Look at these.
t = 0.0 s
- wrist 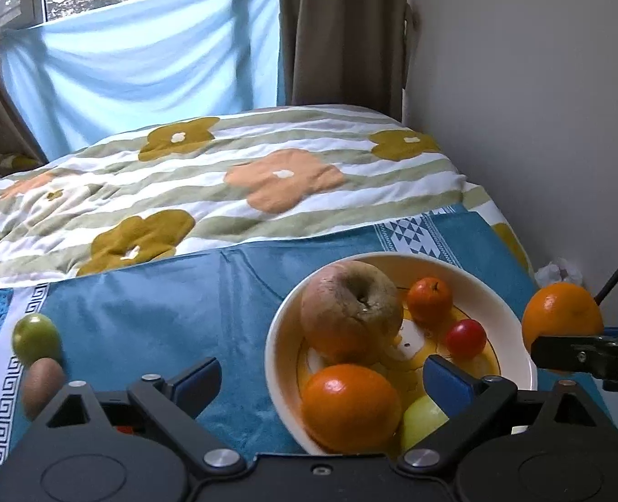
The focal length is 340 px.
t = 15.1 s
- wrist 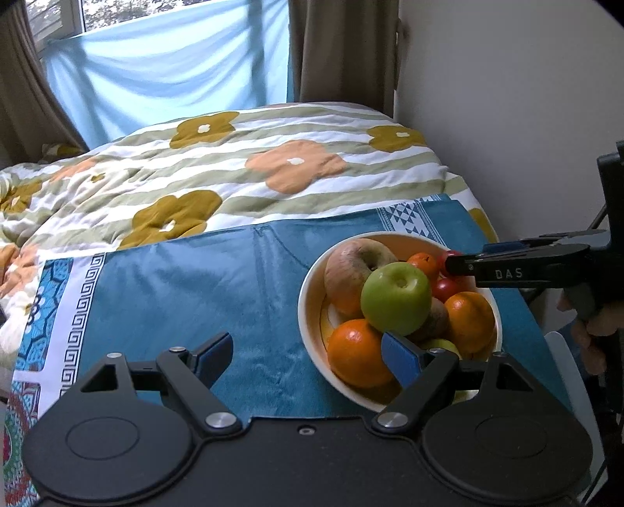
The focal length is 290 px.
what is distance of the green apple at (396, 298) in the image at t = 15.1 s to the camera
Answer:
0.192 m
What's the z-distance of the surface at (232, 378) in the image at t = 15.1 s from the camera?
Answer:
0.248 m
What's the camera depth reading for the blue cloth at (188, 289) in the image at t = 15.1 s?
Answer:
0.312 m
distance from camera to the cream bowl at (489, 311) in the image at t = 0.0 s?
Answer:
0.259 m
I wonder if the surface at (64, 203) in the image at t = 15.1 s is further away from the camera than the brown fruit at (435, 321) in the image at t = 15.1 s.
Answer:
yes
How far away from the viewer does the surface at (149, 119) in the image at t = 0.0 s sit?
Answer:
1.362 m
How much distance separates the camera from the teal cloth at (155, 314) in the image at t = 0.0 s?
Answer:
0.291 m
